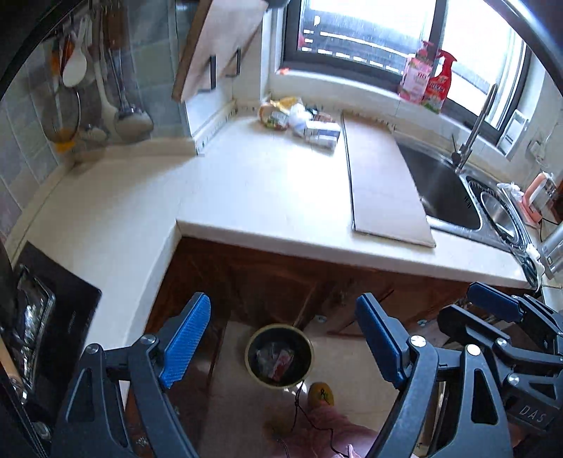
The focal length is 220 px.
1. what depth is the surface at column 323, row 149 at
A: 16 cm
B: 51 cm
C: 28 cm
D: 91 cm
B
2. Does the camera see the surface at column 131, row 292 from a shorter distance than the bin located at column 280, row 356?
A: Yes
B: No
A
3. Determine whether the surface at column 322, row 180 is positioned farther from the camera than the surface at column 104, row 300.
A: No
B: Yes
B
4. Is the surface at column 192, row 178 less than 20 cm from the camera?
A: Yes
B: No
B
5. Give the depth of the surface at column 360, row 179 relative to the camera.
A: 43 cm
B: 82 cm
A
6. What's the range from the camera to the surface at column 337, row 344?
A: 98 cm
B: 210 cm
A
